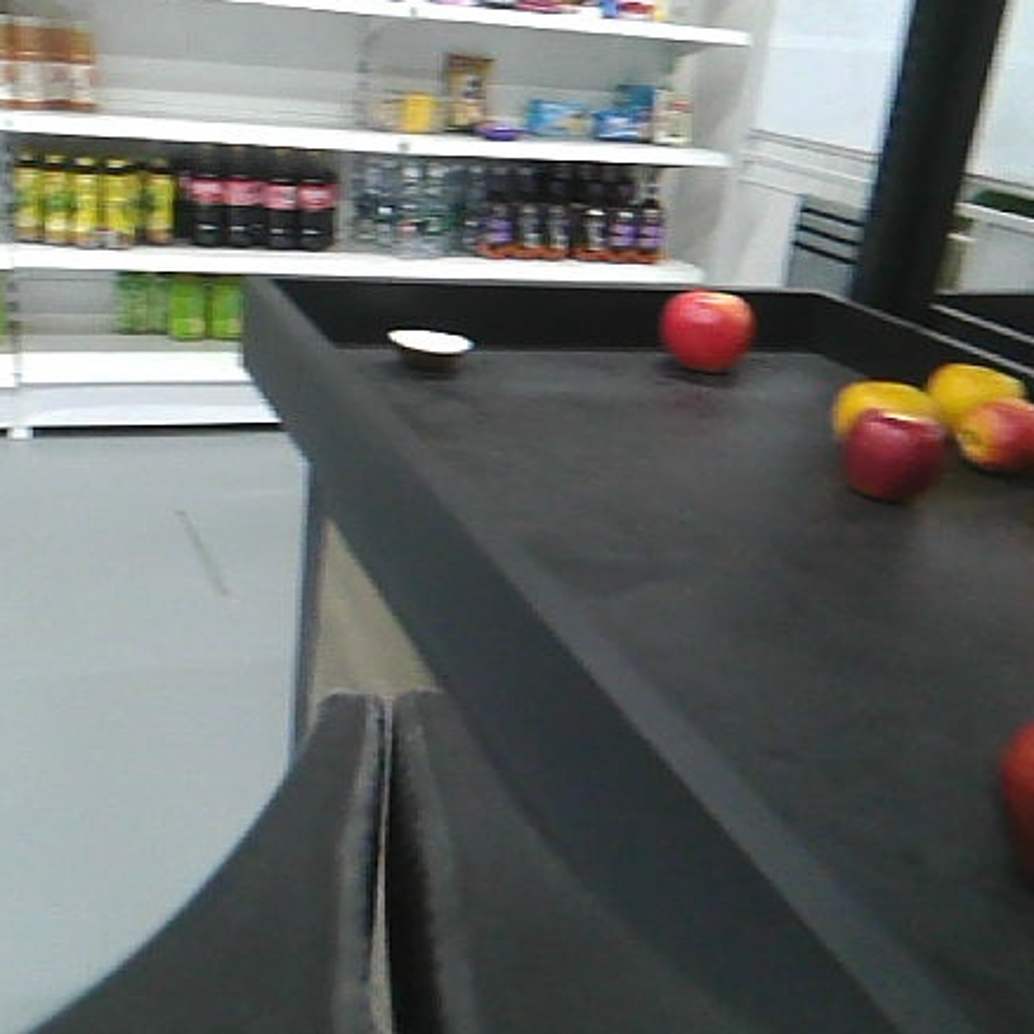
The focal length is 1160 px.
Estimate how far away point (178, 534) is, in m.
2.43
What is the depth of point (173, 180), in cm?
295.2
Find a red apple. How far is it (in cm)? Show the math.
Pixel: (704, 324)
Edge pixels: (659, 331), (754, 331)
Size in the image = 754 - 659 = 95 px
Actual size: about 10.0 cm
Depth = focal length * actual size / size in the image = 1160 * 10.0 / 95 = 122.1 cm
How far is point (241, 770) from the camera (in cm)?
171.0
